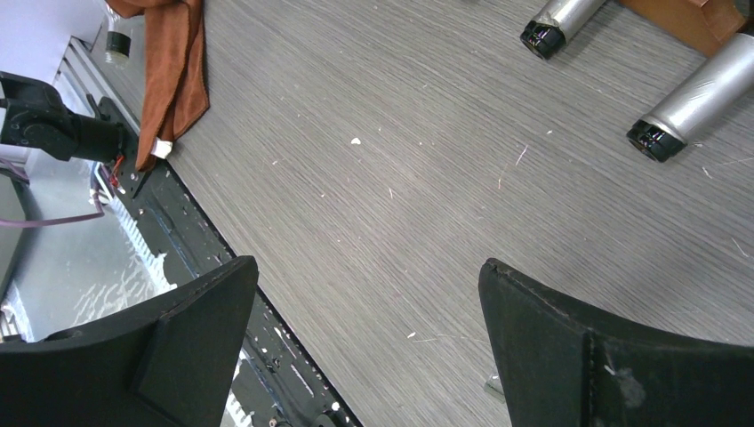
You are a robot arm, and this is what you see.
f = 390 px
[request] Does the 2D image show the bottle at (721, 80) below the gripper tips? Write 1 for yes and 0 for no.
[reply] 0.
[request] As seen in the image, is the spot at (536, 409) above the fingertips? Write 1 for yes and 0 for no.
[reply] 0.
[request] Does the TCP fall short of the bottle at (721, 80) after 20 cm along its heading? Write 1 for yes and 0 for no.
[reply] 0
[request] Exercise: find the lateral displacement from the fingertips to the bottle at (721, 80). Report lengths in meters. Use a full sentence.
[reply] Measured sideways from the fingers, the position of the bottle at (721, 80) is 0.187 m to the right.
